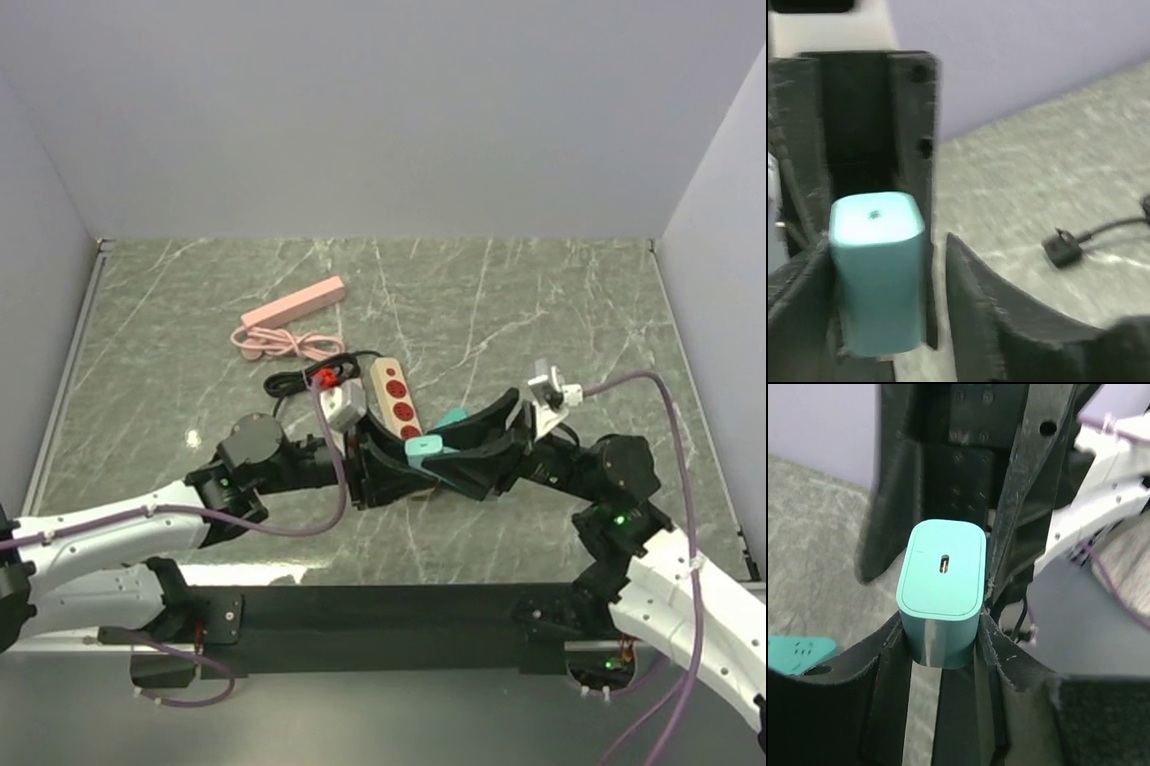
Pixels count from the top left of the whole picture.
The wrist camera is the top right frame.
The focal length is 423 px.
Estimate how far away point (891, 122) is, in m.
0.187
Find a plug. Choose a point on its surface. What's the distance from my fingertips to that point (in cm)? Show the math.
Where the fingertips would meet: at (888, 246), depth: about 14.9 cm
Plug: at (1064, 249), depth: about 46.4 cm
Ahead = object depth - fingertip depth = 46.4 - 14.9 = 31.5 cm
Right of the fingertips: about 18.4 cm
Down from the fingertips: about 4.4 cm
Straight-line distance = sqrt(ahead^2 + right^2 + down^2) = sqrt(31.5^2 + 18.4^2 + 4.4^2) = 36.7 cm
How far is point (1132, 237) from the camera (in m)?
0.470
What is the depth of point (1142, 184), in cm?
52.8
